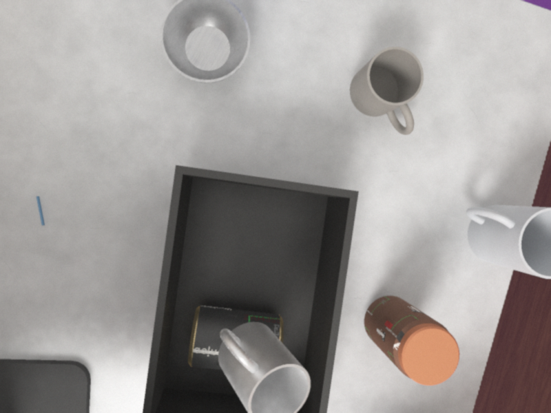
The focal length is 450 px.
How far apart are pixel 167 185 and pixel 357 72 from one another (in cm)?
29.6

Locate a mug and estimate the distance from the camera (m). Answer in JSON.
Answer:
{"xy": [264, 361], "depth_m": 0.443}

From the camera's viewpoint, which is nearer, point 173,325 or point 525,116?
point 173,325

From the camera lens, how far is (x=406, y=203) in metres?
0.622

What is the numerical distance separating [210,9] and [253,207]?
258mm

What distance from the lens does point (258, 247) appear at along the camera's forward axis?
0.602m

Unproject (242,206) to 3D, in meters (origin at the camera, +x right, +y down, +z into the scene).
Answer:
(-0.044, 0.000, 0.598)

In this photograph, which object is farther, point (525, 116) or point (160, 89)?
point (525, 116)

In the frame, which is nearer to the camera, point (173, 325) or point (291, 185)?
point (291, 185)

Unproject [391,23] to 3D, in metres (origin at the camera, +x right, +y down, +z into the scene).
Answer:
(0.158, -0.250, 0.612)

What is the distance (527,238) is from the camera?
24.63 inches

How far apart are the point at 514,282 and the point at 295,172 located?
610mm

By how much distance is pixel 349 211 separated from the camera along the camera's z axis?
0.493m

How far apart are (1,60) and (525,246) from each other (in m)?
0.739

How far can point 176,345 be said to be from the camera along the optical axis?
596 mm

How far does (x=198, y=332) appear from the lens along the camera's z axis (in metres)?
0.528

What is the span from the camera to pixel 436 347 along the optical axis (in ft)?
1.594

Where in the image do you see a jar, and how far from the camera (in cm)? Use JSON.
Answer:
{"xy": [412, 340], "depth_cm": 48.3}

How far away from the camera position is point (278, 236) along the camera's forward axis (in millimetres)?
604
